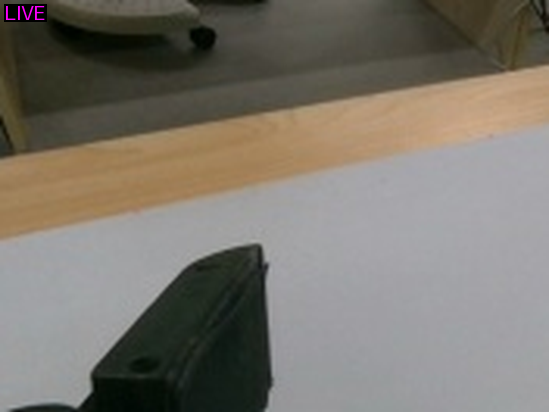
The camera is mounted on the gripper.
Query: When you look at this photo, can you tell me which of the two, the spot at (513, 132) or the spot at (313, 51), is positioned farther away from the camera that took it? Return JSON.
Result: {"estimate": "spot at (313, 51)"}
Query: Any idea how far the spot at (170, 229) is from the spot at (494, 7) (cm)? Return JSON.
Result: {"estimate_cm": 155.0}
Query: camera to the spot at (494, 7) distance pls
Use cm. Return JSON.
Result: {"estimate_cm": 166.9}
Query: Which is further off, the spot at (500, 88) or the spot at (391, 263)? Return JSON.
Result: {"estimate": "spot at (500, 88)"}
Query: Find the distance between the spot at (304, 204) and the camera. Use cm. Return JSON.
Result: {"estimate_cm": 34.7}
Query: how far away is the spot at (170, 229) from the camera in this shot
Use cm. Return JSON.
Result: {"estimate_cm": 33.6}
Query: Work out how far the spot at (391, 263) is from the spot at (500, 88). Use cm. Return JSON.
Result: {"estimate_cm": 22.0}
